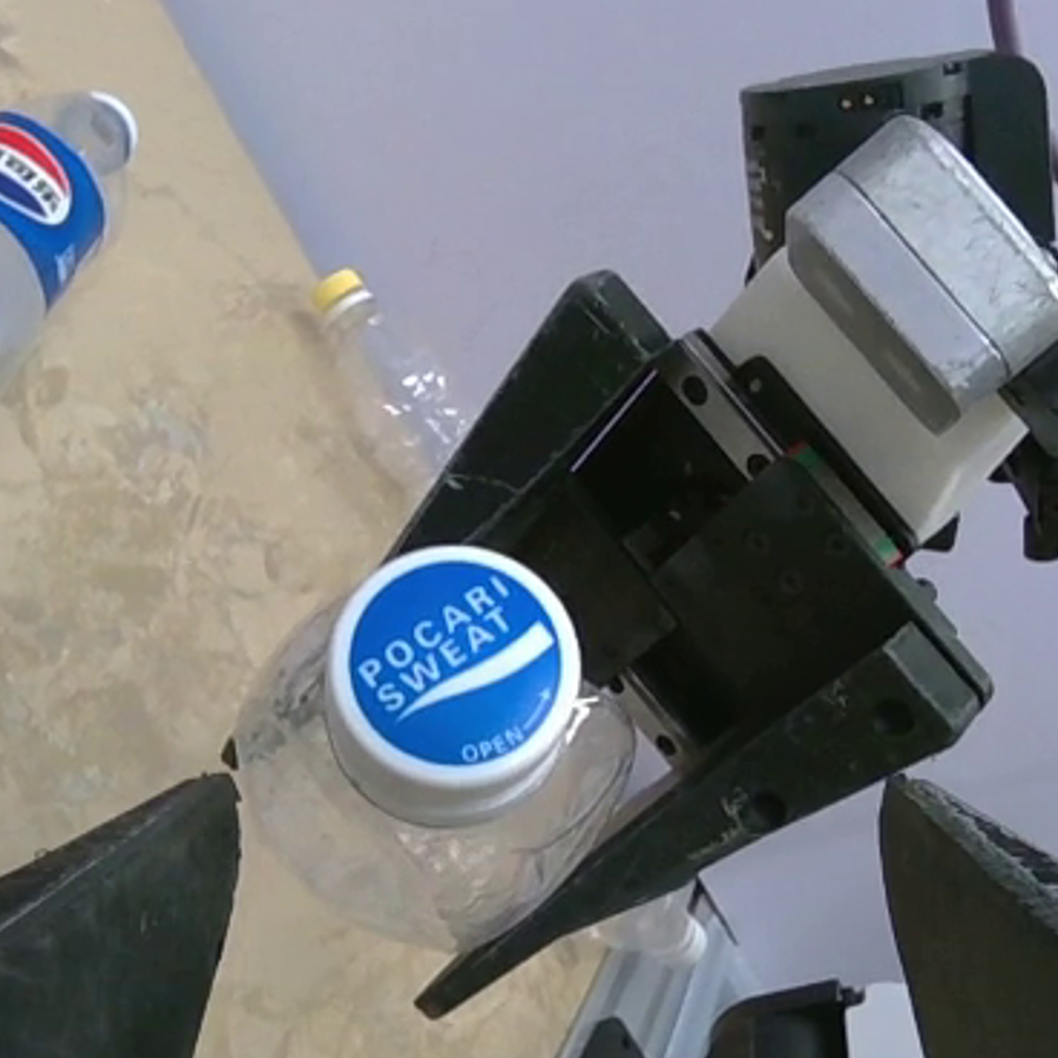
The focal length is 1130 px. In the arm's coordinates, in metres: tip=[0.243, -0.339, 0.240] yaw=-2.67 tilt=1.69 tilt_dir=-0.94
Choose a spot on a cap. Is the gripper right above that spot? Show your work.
Cap: at (455, 645)
Where the gripper would land: left of the picture
Error right in the picture ≈ -0.029 m (as if seen from straight overhead; perspective puts the point's pixel right of the landing spot)
Error up in the picture ≈ 0.000 m
Picture right, in the arm's axes = (cos(yaw), sin(yaw)) = (cos(-2.67), sin(-2.67)) = (-0.891, -0.454)
Picture up, in the arm's axes = (-sin(yaw), cos(yaw)) = (0.454, -0.891)
Move = error right * picture right + error up * picture up = -0.029 * (-0.891, -0.454) + 0.000 * (0.454, -0.891) = (0.026, 0.013) m
Target = tip + move = (0.243, -0.339) + (0.026, 0.013) = (0.269, -0.326) m
Length of the move = sqrt(0.026^2 + 0.013^2) = 0.029 m
Lined up (within 0.02 m)? 0.029 >= 0.02, so no
